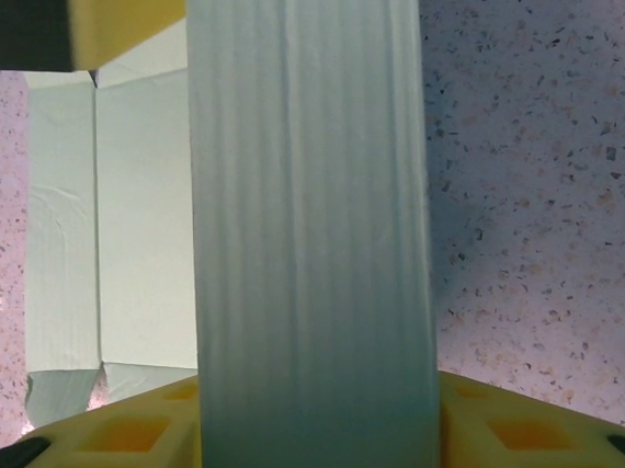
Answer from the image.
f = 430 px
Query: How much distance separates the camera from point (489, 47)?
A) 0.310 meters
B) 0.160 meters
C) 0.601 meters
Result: B
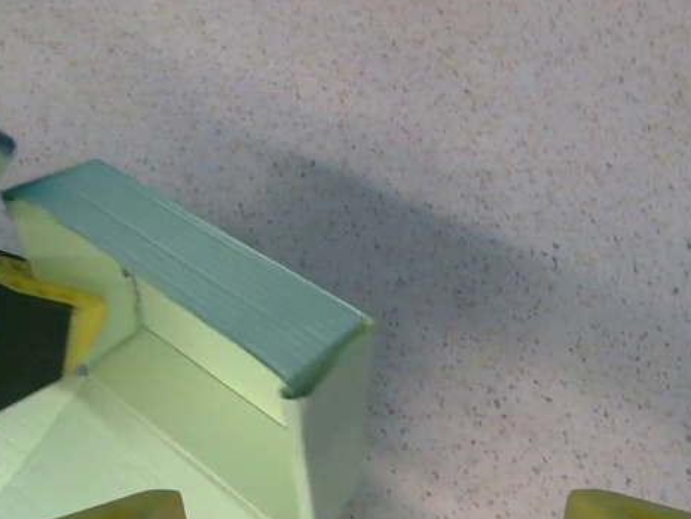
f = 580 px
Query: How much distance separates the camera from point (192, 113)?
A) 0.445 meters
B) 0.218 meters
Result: A
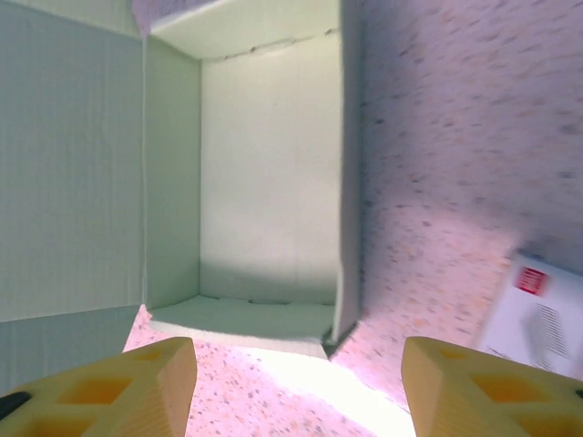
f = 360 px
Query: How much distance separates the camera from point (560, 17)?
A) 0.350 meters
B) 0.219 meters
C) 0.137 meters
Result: C
